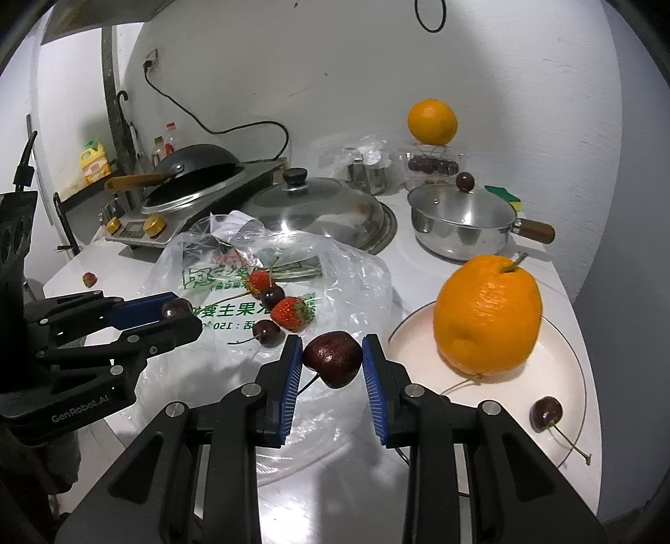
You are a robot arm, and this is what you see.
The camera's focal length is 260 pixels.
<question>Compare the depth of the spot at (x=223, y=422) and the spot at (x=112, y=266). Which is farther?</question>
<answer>the spot at (x=112, y=266)</answer>
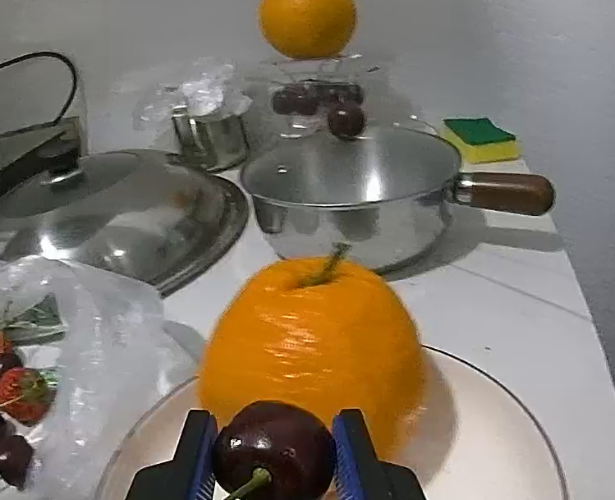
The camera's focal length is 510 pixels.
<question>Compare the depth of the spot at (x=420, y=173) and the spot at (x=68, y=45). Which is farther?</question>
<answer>the spot at (x=68, y=45)</answer>
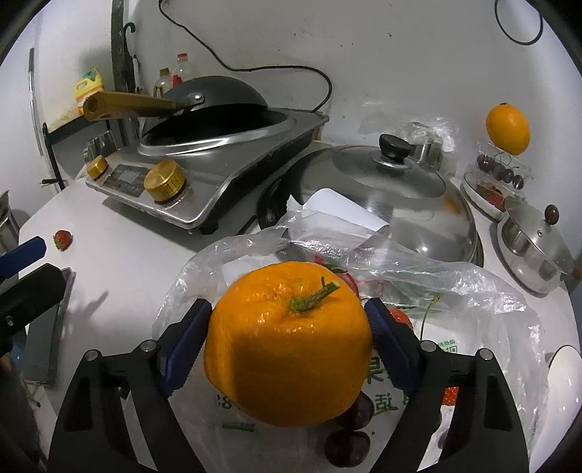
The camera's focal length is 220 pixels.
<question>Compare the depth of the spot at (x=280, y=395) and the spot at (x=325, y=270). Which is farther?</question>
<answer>the spot at (x=325, y=270)</answer>
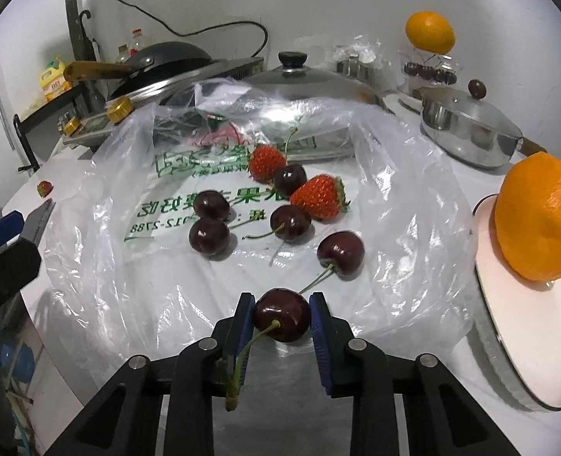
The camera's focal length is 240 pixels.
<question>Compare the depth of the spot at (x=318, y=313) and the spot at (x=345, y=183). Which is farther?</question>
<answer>the spot at (x=345, y=183)</answer>
